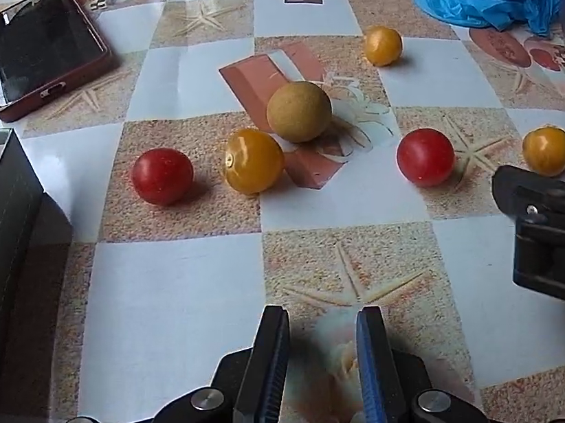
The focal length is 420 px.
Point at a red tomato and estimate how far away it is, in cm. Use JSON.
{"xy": [164, 171], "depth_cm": 14.1}
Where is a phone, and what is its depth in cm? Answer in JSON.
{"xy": [45, 50], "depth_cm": 20.2}
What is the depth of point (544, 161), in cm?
16.5
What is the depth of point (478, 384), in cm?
12.0
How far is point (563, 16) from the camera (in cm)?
23.3
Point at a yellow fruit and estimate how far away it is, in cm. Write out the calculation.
Position in the image: (297, 112)
Edge pixels: (280, 88), (318, 135)
Size in pixels = √((318 - 280)² + (135 - 88)²) = 60 px
True size ≈ 2.4 cm
Depth = focal length · true size / size in pixels = 420 · 2.4 / 60 = 16.8 cm
